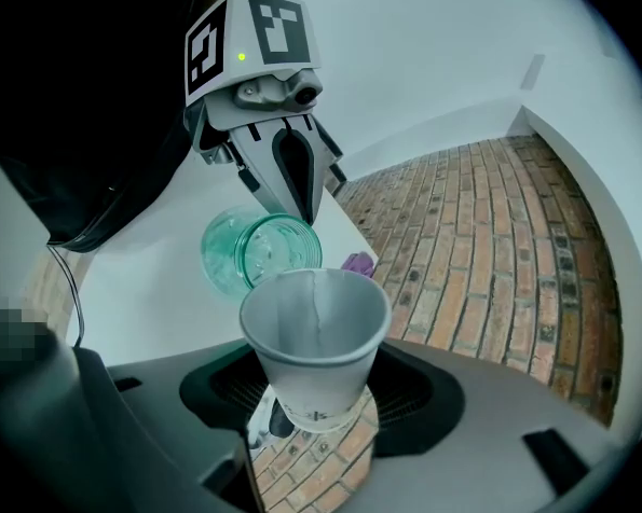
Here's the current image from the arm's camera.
Input: In the actual world, the surface at x=432, y=328 is how far from the surface at x=455, y=174?
Output: 68.8 cm
Input: From the camera, how far is the surface at x=449, y=281?
Output: 36.5 cm
Input: How far away does the surface at x=432, y=328 sit from the point where this was shot?
Output: 32.8 cm
Input: How far back from the lens is the surface at x=281, y=164?
Output: 11.2 cm
Input: Checking: how far is the surface at x=391, y=233 from my camera right now?
Output: 62.8 cm
Input: Find the depth of the surface at x=451, y=199.
Output: 51.5 cm
Input: Along the viewing direction, how far away is the surface at x=278, y=177?
Output: 11.3 cm
Input: distance camera the surface at x=455, y=174
Output: 57.3 cm
